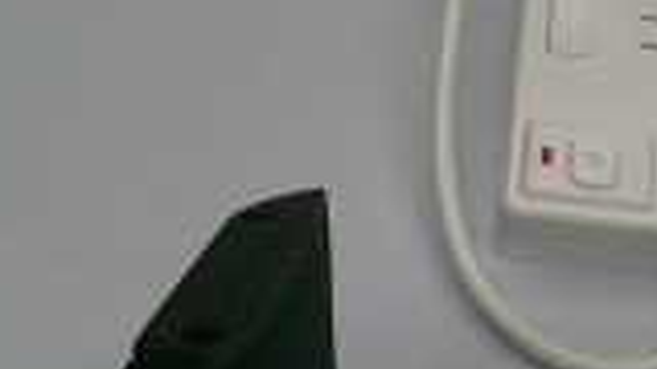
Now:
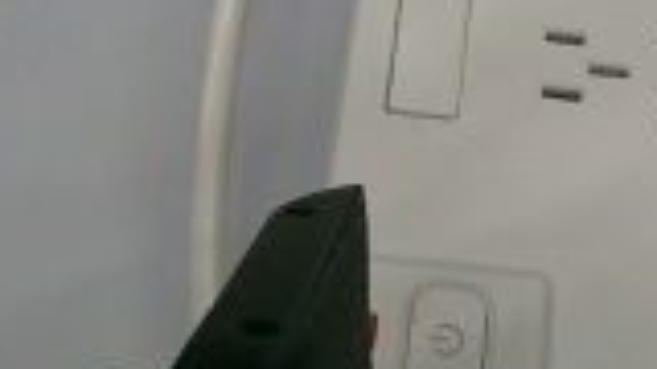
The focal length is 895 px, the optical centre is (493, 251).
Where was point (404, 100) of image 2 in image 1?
[558, 46]
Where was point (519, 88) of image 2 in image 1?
[626, 42]
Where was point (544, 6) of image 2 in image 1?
[637, 2]
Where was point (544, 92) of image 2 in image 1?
[640, 45]
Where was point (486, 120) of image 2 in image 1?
[607, 58]
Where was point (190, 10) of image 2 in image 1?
[411, 19]
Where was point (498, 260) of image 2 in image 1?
[620, 126]
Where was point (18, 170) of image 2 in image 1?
[313, 99]
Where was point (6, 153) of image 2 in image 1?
[305, 91]
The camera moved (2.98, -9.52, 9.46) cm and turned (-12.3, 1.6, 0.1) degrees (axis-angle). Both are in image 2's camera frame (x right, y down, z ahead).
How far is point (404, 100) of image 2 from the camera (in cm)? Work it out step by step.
In image 1: (558, 46)
Lens distortion: small
Corrected for the turn = (558, 46) rotated by (12.3, -1.6, -0.1) degrees = (536, -170)
Parallax in y = -170 - 100 = -270 px
Pixels from centre = -170 - 251 = -421 px
Depth = (focal length * move down - pixels from centre * move ahead) / parallax = (895 * (-9.52) - (-421) * 9.46) / (-270) = (-8520.4 - (-3982.66)) / (-270) = -4537.74 / (-270) = 16.8 cm
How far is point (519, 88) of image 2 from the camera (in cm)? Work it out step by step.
In image 1: (626, 42)
Lens distortion: small
Corrected for the turn = (626, 42) rotated by (12.3, -1.6, -0.1) degrees = (609, -174)
Parallax in y = -174 - 88 = -262 px
Pixels from centre = -174 - 251 = -425 px
Depth = (focal length * move down - pixels from centre * move ahead) / parallax = (895 * (-9.52) - (-425) * 9.46) / (-262) = (-8520.4 - (-4020.5)) / (-262) = -4499.9 / (-262) = 17.2 cm
